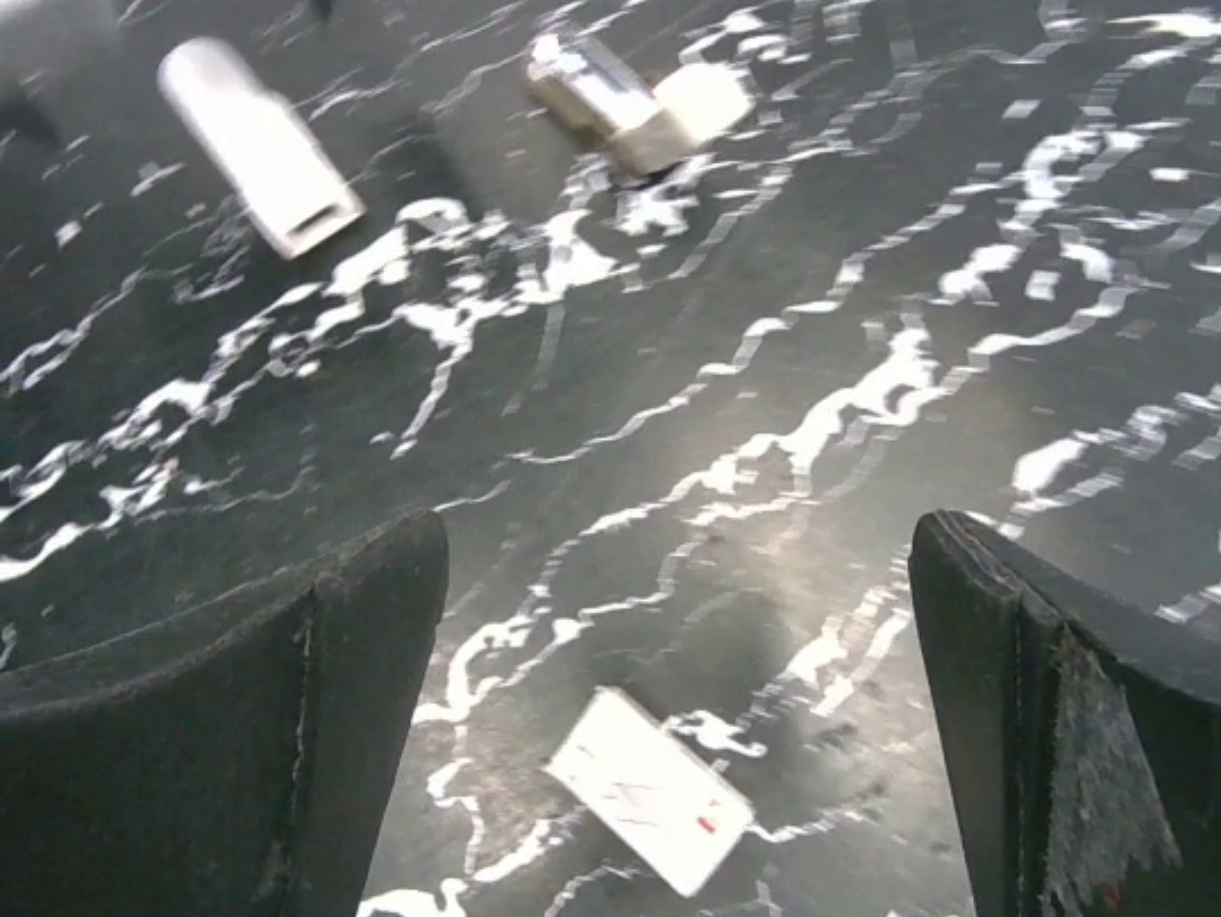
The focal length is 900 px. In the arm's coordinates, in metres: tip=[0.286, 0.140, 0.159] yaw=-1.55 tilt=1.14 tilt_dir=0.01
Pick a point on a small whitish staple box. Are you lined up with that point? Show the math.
Small whitish staple box: at (663, 802)
Where the gripper would land if it went straight down: (680, 593)
Gap right in the image ≈ -0.004 m
Gap up in the image ≈ -0.061 m
Image right, in the arm's axes = (cos(yaw), sin(yaw)) = (cos(-1.55), sin(-1.55)) = (0.021, -1.000)
Image up, in the arm's axes = (-sin(yaw), cos(yaw)) = (1.000, 0.021)
Move = gap right × image right + gap up × image up = -0.004 × (0.021, -1.000) + (-0.061) × (1.000, 0.021) = (-0.061, 0.003) m
Target = tip + move = (0.286, 0.140) + (-0.061, 0.003) = (0.225, 0.143) m
Distance to move = √((-0.061)² + 0.003²) = 0.061 m
Lined up (within 0.02 m)? 0.061 ≥ 0.02, so no
